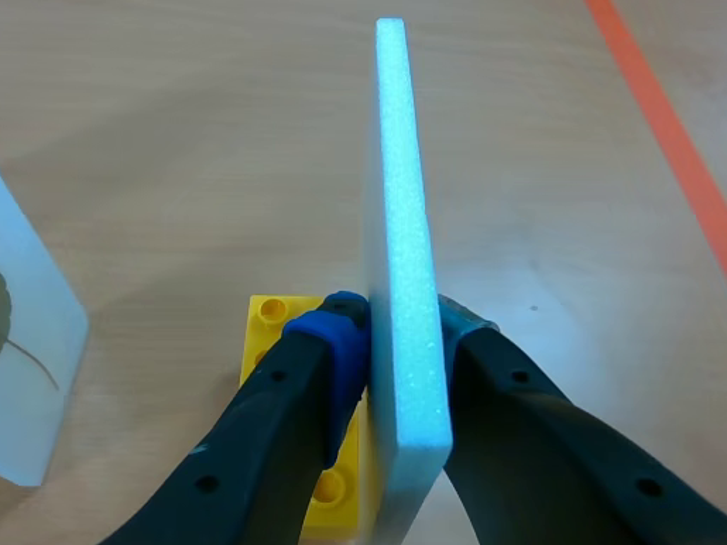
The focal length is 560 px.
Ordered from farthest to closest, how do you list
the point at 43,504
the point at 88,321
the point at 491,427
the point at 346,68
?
1. the point at 346,68
2. the point at 88,321
3. the point at 43,504
4. the point at 491,427

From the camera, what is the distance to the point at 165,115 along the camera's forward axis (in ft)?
0.765

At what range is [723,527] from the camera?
0.191 feet

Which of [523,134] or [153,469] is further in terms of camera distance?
[523,134]

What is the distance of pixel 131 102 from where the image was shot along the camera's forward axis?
23.5 cm

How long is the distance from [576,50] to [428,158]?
12.4 cm

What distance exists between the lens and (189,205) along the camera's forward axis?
0.210 m

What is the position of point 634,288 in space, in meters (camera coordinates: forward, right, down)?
(0.219, 0.105, 0.006)

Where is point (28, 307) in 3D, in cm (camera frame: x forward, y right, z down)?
(13.4, -8.4, 0.9)

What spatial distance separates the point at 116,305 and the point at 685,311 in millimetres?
209

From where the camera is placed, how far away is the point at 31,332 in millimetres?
138

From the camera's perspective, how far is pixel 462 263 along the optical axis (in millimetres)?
213

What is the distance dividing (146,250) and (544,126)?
18.5cm

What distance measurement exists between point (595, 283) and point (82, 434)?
187 millimetres

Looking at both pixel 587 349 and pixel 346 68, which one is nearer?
pixel 587 349

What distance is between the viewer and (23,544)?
0.141 m

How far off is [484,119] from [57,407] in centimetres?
20.9

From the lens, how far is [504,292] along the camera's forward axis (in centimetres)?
20.8

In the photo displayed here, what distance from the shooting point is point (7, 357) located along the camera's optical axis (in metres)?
0.127

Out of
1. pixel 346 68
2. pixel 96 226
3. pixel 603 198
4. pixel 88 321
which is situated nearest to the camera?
pixel 88 321

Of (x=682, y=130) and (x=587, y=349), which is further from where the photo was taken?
(x=682, y=130)

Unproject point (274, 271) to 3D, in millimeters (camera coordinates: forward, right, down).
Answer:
(199, -32, 0)

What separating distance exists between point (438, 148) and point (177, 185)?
0.364 feet
